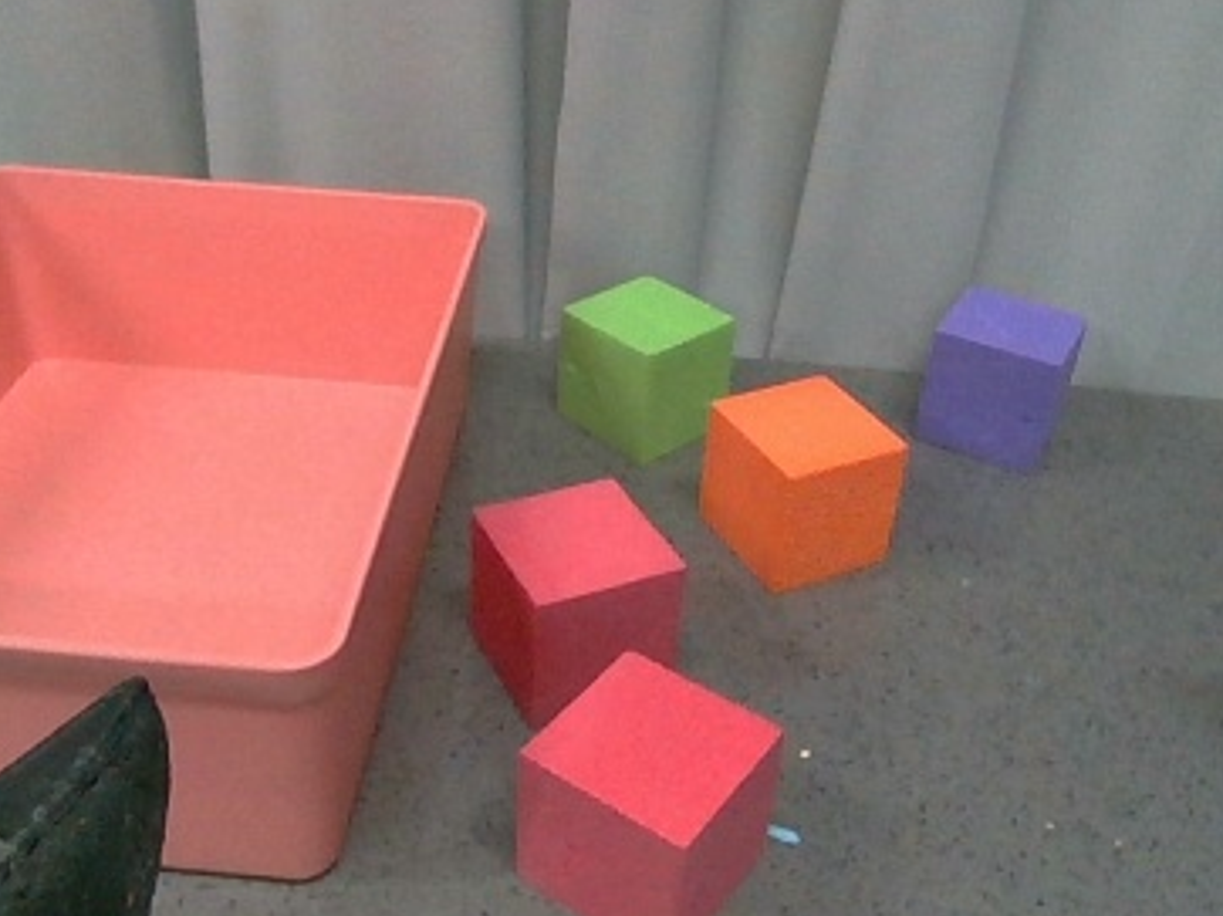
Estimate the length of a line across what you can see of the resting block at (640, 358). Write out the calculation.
True size ≈ 8.1 cm
Edges: (600, 434), (679, 288)
Size in the image = √((679 - 600)² + (434 - 288)²) = 166 px
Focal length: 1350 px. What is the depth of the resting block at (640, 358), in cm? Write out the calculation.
Distance = focal length · true size / size in the image = 1350 · 8.1 / 166 = 65.9 cm
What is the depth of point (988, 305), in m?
0.67
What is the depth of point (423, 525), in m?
0.55
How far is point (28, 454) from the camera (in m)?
0.63
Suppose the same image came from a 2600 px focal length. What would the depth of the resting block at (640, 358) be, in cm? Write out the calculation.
Distance = focal length · true size / size in the image = 2600 · 8.1 / 166 = 126.9 cm
